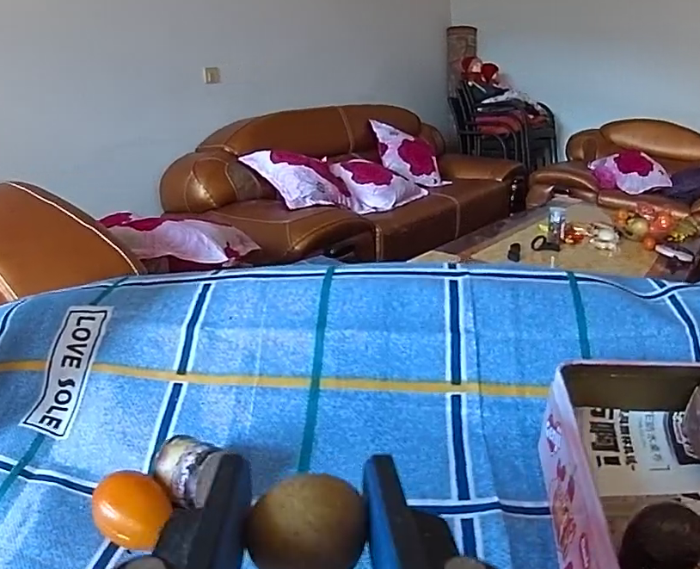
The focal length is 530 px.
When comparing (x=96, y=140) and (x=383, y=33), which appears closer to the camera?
(x=96, y=140)

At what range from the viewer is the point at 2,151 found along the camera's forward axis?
1.781 m

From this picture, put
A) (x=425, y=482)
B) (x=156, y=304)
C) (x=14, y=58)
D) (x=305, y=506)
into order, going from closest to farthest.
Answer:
1. (x=305, y=506)
2. (x=425, y=482)
3. (x=156, y=304)
4. (x=14, y=58)

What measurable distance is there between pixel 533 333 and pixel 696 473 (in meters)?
0.127

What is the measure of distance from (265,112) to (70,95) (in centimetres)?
114.0

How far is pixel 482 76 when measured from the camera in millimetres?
3791

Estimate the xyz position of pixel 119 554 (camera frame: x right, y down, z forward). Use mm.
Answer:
(-102, 119, 195)

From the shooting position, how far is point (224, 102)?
2.618 meters

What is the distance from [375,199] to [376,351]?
7.170 ft

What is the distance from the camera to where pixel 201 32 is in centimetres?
242.8

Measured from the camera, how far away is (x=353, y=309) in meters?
0.314

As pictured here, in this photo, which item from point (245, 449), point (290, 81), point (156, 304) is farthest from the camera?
point (290, 81)

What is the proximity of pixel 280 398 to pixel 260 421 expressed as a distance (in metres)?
0.018

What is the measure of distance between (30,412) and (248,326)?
0.148 m

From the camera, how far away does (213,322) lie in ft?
1.034

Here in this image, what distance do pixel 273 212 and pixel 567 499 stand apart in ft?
6.567

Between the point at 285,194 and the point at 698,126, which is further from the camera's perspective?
the point at 698,126

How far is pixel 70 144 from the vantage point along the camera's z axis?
201.6 cm

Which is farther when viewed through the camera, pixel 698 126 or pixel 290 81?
pixel 698 126

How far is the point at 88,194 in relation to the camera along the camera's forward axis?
2.129 meters

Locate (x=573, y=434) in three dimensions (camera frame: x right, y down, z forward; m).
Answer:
(0.093, 0.059, 0.197)

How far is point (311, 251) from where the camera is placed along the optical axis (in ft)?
6.316

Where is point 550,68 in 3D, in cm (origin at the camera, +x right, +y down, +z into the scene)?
(163.8, -176.7, 380.2)
